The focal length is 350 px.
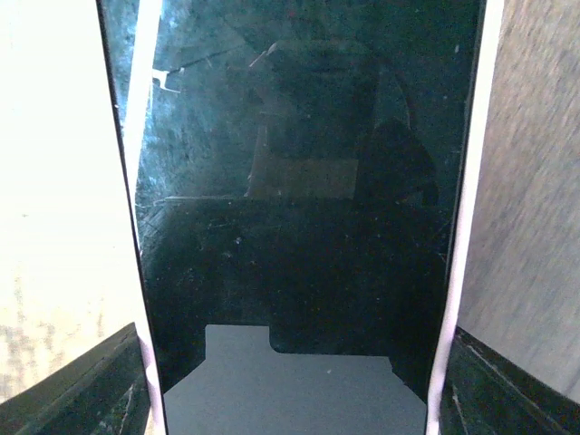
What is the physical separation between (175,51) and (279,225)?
42 millimetres

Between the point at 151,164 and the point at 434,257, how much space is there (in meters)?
0.065

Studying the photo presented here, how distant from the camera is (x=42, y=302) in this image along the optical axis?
98mm

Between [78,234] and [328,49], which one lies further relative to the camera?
[78,234]

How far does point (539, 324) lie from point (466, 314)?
0.021 meters

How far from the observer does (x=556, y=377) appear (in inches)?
4.03

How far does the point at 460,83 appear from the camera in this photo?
70 millimetres

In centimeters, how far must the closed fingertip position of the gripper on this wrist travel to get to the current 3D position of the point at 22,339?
7.9

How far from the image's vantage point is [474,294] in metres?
0.095

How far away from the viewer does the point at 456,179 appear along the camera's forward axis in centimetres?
7.4

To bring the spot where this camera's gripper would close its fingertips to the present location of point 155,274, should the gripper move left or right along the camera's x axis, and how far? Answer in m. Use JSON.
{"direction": "left", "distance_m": 0.032}

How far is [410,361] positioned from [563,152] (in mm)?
62

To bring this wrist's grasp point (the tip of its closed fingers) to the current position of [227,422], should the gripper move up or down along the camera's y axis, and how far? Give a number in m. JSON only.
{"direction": "down", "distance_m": 0.019}

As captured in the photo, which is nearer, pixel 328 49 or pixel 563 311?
pixel 328 49

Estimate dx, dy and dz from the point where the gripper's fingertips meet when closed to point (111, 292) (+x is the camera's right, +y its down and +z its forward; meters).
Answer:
(-0.050, -0.014, 0.001)

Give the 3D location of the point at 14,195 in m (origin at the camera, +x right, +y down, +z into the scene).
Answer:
(-0.069, -0.006, 0.089)

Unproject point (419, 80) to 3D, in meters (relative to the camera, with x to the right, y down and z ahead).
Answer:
(0.026, -0.027, 0.070)

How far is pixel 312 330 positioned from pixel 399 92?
5.7 cm

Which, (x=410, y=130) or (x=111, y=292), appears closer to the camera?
(x=410, y=130)

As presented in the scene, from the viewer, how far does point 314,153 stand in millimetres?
77

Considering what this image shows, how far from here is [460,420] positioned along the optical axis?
0.080 meters

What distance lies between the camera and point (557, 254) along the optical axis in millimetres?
91

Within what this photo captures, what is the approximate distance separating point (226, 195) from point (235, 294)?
0.077 ft

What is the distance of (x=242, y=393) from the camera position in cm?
8.9

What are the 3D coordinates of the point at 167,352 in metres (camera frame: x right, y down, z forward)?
(-0.029, 0.033, 0.085)
